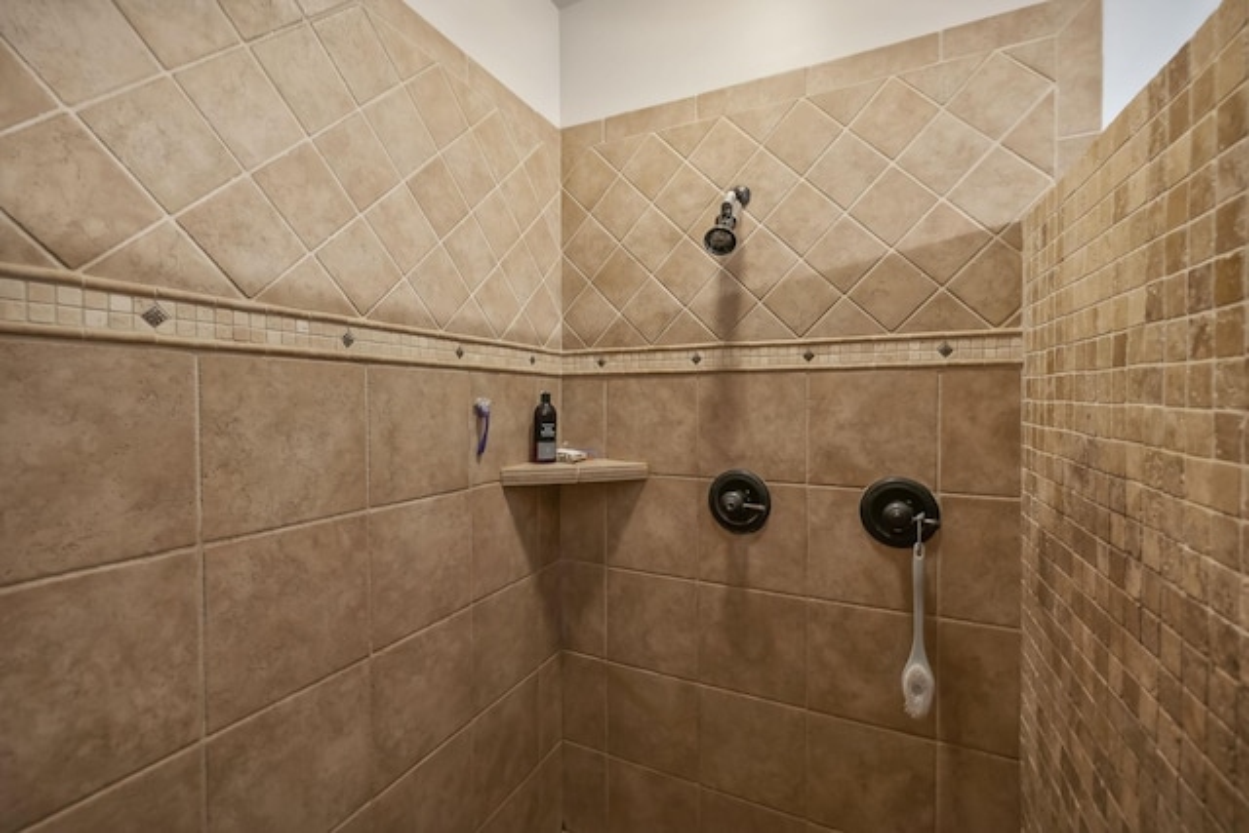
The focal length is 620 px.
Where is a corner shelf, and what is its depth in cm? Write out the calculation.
Location: (572, 473)
Endpoints: (500, 475), (648, 469)
Span in pixels = sqrt((648 - 500)^2 + (475 - 469)^2) = 148 px
Actual span ≈ 38.7 cm
Depth = focal length * actual span / span in pixels = 620 * 38.7 / 148 = 162.1 cm
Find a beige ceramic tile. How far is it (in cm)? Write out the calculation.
Location: (283, 613)
Endpoints: (207, 713), (360, 519)
Span in pixels = sqrt((360 - 207)^2 + (713 - 519)^2) = 247 px
Actual span ≈ 44.5 cm
Depth = focal length * actual span / span in pixels = 620 * 44.5 / 247 = 111.7 cm
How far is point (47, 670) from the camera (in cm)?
86.9
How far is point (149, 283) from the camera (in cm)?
94.6
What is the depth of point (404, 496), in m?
1.33
